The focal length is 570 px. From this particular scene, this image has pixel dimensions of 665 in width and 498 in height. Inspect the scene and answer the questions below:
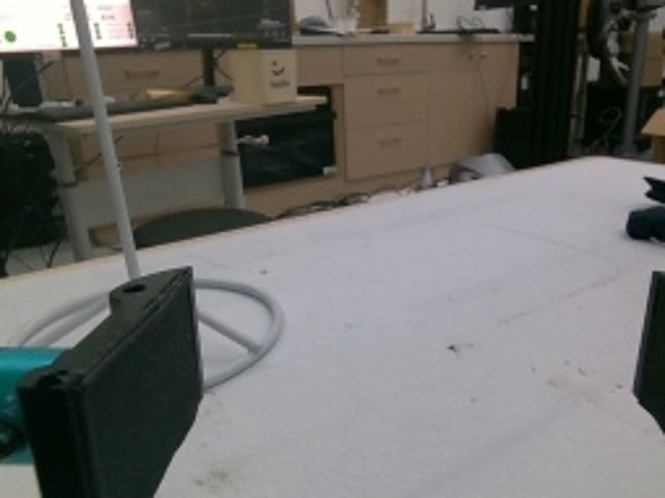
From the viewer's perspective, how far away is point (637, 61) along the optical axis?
131.36 inches

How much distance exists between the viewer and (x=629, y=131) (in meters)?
3.446

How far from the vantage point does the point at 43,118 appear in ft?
4.687

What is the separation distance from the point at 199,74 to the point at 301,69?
550 millimetres

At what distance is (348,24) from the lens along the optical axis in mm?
3127

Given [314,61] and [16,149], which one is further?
[314,61]

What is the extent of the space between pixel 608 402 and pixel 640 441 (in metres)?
0.025

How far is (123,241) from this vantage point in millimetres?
269

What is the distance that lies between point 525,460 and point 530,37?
382.5 centimetres

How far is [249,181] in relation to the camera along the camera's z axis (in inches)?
114.88

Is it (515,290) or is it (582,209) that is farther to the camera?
(582,209)

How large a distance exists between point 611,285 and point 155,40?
5.867ft

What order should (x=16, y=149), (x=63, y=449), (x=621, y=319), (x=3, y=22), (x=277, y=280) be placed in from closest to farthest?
1. (x=63, y=449)
2. (x=621, y=319)
3. (x=277, y=280)
4. (x=3, y=22)
5. (x=16, y=149)

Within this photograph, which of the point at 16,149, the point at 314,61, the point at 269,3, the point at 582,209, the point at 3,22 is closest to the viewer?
the point at 582,209

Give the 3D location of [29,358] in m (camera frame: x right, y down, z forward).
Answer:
(-0.041, 0.015, 0.078)

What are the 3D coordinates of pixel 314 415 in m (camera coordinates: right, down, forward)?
(-0.007, 0.067, 0.225)

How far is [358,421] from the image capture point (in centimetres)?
22.0

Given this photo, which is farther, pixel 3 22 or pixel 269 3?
pixel 269 3

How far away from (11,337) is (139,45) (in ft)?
5.416

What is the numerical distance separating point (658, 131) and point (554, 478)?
2.339 m

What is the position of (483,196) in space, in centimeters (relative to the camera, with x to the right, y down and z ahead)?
(14.6, -5.0, 53.9)

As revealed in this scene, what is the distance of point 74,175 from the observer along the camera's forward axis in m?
1.721

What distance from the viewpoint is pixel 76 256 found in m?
1.759
